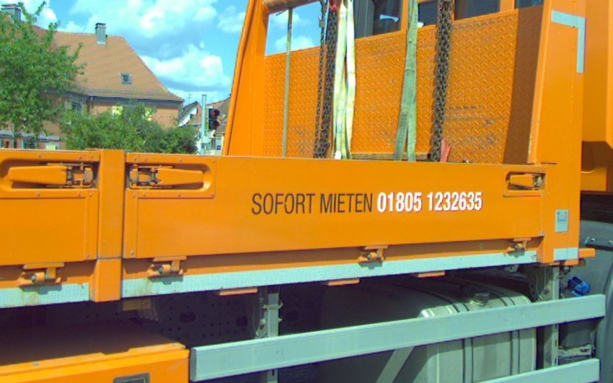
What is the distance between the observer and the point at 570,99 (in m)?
4.15

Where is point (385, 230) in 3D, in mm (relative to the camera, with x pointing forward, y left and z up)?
(2751, -284, -138)

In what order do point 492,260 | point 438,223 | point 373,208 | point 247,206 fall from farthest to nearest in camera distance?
point 492,260, point 438,223, point 373,208, point 247,206

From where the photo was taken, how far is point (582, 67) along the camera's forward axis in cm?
410

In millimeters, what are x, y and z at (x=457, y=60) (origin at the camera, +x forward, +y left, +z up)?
(4026, -797, 682)

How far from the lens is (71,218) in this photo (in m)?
1.86

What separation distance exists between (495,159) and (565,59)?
571 mm

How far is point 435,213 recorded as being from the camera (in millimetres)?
2885

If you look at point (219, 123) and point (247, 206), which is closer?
point (247, 206)

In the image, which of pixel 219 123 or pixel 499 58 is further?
pixel 219 123

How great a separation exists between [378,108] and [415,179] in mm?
1723

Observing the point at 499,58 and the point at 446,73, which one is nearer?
the point at 499,58

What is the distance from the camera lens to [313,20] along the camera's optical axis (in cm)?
487

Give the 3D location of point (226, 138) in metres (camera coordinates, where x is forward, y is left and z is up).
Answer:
(5.29, 0.60, 0.38)

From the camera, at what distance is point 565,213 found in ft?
15.0

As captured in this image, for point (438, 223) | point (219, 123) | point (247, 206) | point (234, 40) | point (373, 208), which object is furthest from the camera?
point (219, 123)

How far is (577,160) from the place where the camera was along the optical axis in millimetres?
4272

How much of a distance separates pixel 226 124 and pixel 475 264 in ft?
8.17

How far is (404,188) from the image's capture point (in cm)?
278

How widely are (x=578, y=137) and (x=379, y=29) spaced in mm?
1288

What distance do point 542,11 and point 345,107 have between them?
4.83 ft

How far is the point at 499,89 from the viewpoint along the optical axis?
12.6 feet

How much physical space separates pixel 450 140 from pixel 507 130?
1.10ft
